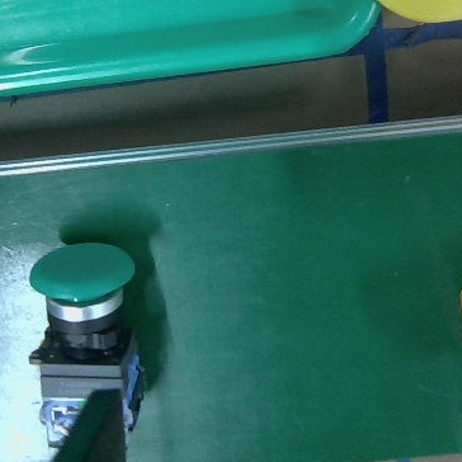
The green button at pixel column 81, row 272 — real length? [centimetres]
3.8
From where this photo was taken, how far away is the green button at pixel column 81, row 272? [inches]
8.9
